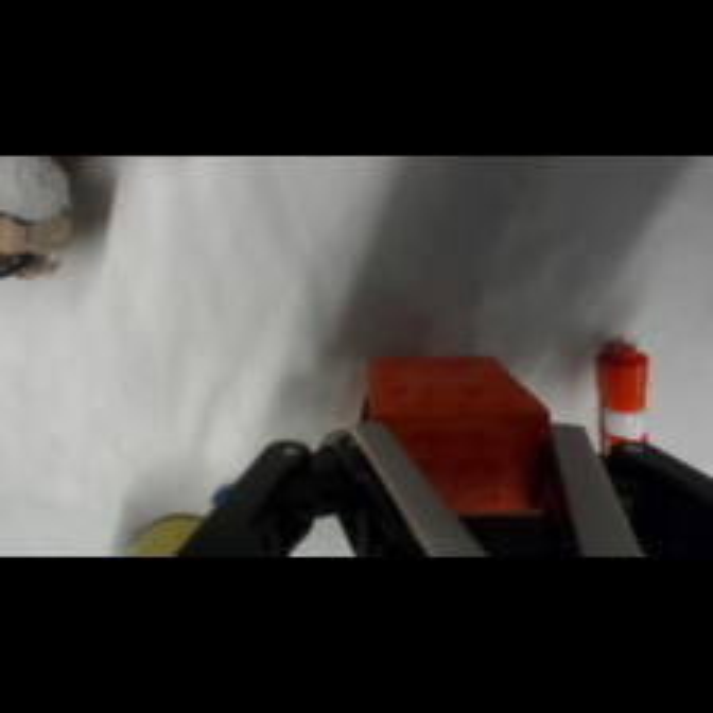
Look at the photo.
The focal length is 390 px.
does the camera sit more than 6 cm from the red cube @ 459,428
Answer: Yes
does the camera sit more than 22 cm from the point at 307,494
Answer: No
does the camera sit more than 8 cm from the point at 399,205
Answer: Yes
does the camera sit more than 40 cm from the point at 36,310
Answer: No
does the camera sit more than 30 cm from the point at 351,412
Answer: No
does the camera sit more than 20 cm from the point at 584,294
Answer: No
